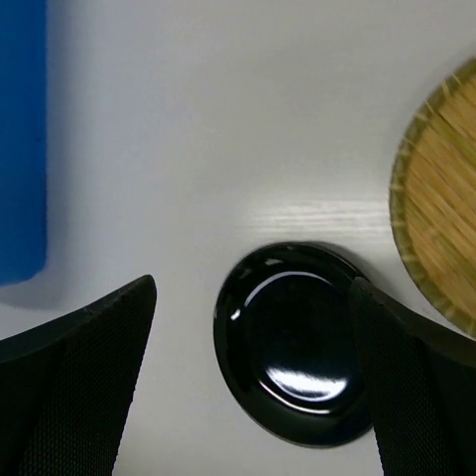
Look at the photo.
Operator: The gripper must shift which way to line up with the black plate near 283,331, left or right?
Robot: Right.
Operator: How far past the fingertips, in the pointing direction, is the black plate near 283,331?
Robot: About 54 millimeters.
